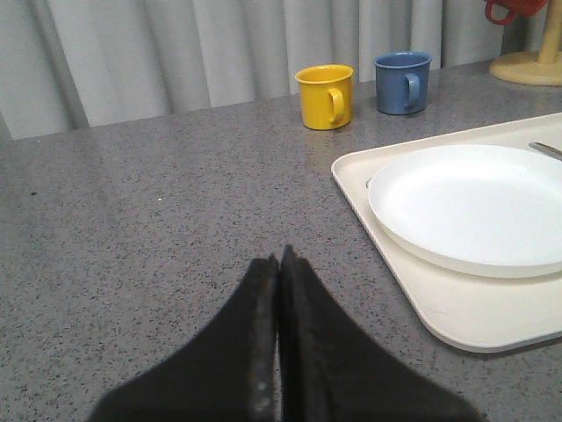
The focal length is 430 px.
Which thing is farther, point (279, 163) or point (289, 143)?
point (289, 143)

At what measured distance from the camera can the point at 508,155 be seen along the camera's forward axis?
42.5 cm

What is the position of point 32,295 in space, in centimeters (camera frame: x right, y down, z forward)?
(-20.4, 8.5, 35.6)

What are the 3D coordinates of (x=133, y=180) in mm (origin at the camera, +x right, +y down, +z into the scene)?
(-178, -13, 518)

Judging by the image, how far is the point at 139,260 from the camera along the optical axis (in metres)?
0.377

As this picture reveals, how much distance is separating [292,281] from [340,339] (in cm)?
2.7

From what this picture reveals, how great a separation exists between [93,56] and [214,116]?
7.86 inches

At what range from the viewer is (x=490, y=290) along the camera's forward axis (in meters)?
0.298

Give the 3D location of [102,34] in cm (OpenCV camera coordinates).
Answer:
(-26.7, -23.3, 64.7)

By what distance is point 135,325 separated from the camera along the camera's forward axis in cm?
31.2

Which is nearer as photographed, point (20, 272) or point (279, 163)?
point (20, 272)

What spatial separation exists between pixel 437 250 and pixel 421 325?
0.078 meters

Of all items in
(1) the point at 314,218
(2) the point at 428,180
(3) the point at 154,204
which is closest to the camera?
(1) the point at 314,218

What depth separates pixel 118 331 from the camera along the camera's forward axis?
30.9 centimetres

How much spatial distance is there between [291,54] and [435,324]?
1.783 ft

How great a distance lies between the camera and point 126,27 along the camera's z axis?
0.647 metres

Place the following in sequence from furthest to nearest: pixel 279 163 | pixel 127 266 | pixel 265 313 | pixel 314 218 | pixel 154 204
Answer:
pixel 279 163, pixel 154 204, pixel 314 218, pixel 127 266, pixel 265 313

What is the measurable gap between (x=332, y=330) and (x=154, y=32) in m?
0.683

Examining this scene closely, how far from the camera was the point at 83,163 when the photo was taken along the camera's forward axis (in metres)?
0.585

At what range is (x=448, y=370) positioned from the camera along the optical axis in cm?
25.0

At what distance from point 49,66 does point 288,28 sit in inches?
14.76

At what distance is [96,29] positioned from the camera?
642 millimetres

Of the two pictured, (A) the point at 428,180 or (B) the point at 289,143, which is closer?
(A) the point at 428,180
